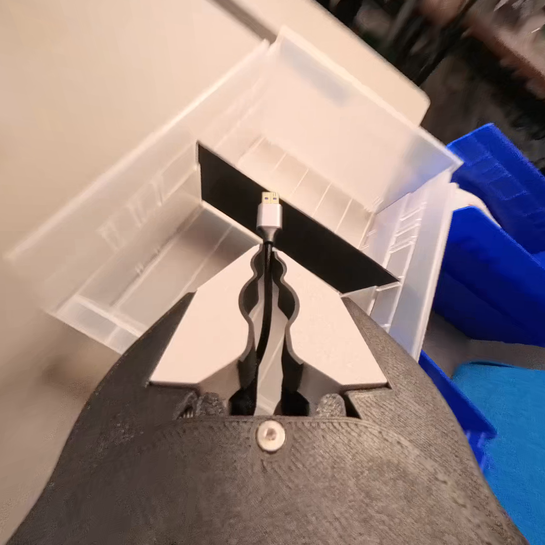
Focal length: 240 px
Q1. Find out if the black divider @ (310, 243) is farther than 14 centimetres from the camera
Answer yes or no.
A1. Yes.

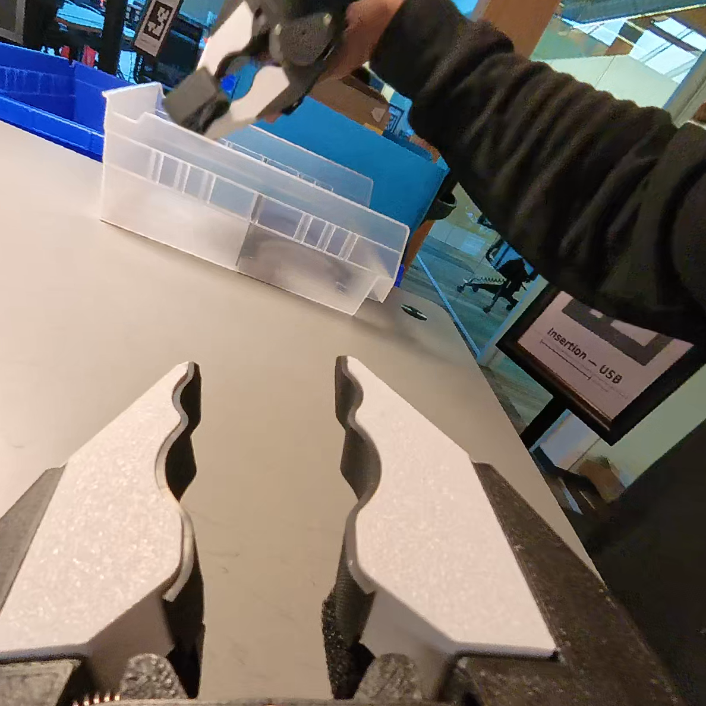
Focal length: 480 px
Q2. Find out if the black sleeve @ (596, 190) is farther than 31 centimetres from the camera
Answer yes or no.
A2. Yes.

